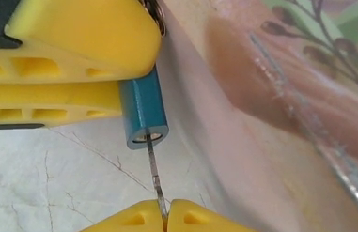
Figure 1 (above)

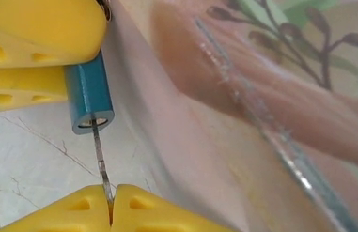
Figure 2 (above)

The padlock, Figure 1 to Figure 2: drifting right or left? left
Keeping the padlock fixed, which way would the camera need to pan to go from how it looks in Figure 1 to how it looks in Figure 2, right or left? right
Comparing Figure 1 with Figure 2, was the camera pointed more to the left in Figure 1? yes
